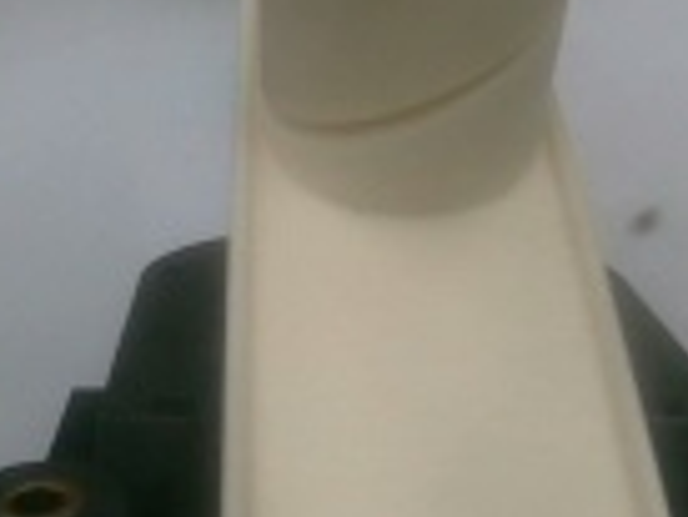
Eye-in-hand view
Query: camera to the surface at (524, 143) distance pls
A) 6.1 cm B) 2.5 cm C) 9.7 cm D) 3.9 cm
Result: C) 9.7 cm
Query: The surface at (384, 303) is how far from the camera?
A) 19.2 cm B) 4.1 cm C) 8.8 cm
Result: C) 8.8 cm
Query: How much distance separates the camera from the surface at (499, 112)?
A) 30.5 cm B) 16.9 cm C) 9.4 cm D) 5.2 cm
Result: C) 9.4 cm
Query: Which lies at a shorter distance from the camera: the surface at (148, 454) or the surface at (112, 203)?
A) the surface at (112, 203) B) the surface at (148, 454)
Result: B) the surface at (148, 454)
